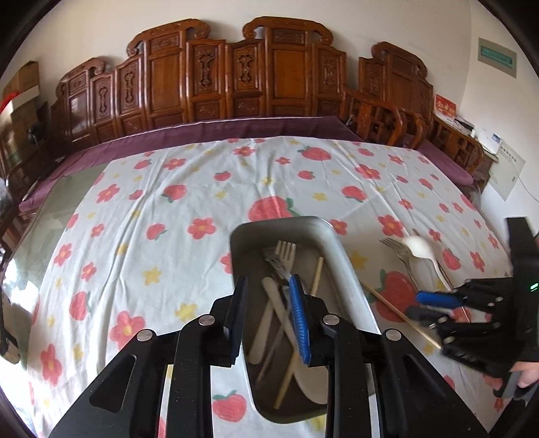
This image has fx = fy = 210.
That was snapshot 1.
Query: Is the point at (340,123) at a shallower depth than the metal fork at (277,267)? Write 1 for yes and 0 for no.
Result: 0
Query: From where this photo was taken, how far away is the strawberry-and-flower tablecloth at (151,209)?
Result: Around 0.332 m.
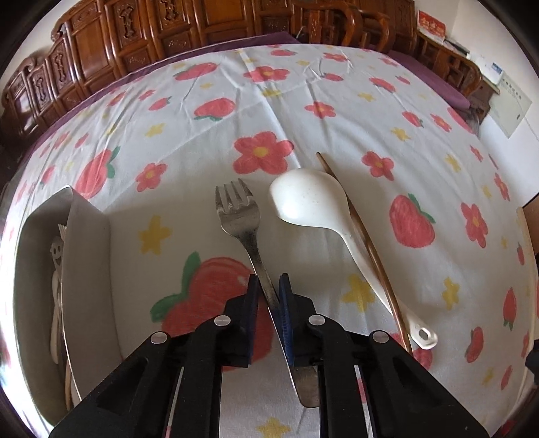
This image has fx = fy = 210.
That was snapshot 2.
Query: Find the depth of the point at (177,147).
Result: Around 0.185 m.
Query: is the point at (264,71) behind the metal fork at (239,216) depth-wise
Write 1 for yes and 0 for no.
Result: 1
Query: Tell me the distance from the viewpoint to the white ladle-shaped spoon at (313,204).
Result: Around 0.129 m.
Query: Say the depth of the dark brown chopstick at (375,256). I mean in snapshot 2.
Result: Around 0.133 m.
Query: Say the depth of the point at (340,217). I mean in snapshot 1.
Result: Around 0.333 m.
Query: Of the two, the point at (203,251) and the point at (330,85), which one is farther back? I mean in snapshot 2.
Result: The point at (330,85).
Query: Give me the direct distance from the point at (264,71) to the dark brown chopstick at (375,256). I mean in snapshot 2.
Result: Around 0.300 m.
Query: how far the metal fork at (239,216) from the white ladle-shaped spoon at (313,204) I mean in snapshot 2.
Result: Around 0.049 m.
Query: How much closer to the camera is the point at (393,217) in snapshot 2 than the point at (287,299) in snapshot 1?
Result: 0.076 m.
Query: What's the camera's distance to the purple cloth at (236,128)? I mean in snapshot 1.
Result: Around 0.885 m.
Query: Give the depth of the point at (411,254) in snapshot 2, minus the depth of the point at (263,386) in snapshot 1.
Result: -0.025 m.
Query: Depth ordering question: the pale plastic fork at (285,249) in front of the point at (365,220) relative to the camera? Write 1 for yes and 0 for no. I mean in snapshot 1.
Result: 1
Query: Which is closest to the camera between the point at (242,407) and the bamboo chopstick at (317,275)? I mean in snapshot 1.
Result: The point at (242,407).
